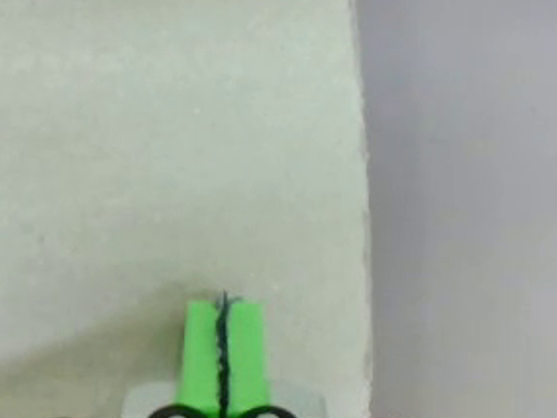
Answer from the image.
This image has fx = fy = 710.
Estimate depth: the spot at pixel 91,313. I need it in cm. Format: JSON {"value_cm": 13.0}
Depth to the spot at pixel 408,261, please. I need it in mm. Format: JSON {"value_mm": 247}
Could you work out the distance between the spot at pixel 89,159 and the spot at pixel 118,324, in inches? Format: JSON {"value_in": 1.3}
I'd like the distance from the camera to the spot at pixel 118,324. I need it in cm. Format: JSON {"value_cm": 13.3}
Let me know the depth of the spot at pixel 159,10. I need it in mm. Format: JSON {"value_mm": 120}
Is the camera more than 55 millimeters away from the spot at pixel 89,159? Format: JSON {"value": true}
